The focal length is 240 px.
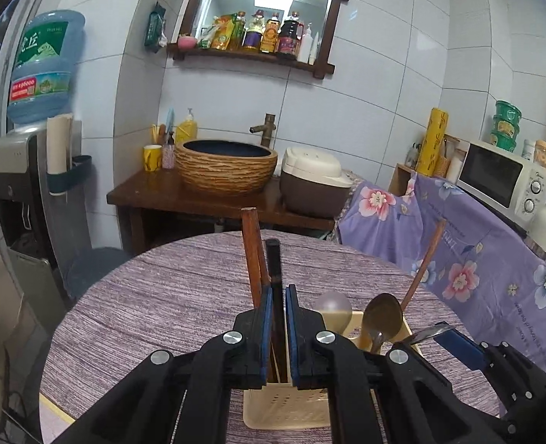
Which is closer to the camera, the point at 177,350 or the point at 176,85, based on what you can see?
the point at 177,350

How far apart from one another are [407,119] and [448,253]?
2.531 ft

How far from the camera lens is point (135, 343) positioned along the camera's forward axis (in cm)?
25.8

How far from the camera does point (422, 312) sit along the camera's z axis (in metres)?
0.405

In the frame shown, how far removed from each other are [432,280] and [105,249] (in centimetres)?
133.0

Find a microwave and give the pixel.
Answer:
[505,174]

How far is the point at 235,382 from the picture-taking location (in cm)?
6.2

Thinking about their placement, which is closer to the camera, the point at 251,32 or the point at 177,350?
the point at 177,350

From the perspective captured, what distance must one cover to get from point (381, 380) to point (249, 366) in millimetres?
43

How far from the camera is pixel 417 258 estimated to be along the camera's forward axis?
0.869 m

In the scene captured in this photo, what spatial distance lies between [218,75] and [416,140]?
3.671ft

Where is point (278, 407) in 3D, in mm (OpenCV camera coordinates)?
(4, 153, 151)

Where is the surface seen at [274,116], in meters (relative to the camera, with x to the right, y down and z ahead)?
(0.004, -0.460, 0.960)

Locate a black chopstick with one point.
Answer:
(275,270)

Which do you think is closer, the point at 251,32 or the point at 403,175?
the point at 251,32

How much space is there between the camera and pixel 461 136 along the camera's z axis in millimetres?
868

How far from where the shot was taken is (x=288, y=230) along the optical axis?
77.4 centimetres

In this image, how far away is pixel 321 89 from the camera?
98.9cm

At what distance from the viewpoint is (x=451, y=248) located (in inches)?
28.13
